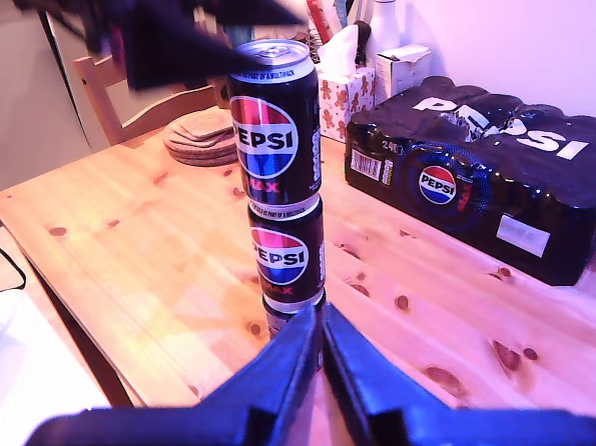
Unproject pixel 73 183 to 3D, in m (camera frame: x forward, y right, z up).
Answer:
(0.853, -0.413, 0.073)

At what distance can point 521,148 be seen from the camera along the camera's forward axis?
612 mm

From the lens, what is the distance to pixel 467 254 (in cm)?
62.7

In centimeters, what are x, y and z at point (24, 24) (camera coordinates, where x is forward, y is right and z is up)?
(174.3, -103.3, 75.2)

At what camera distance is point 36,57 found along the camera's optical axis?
181.1cm

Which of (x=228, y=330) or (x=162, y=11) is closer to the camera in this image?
(x=162, y=11)

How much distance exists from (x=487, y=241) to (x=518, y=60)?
1.121 feet

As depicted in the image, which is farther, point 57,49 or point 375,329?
point 57,49

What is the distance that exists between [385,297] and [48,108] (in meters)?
1.851

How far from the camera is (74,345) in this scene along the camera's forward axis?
580 mm

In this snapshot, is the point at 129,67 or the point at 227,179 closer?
the point at 129,67

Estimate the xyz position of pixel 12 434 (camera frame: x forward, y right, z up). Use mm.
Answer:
(466, -288, -214)

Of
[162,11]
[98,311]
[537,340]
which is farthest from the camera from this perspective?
[98,311]

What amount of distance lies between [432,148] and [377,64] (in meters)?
0.305

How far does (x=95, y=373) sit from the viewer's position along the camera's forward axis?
0.536 m

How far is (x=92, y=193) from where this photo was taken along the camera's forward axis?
0.820m

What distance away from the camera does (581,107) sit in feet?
2.309

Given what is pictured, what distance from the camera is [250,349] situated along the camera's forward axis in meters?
0.529

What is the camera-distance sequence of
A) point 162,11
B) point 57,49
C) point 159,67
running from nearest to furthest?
point 162,11 < point 159,67 < point 57,49

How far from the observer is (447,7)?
0.798 metres

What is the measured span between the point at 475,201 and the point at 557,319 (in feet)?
0.573

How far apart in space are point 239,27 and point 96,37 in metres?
0.149

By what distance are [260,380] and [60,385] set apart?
20.29 inches
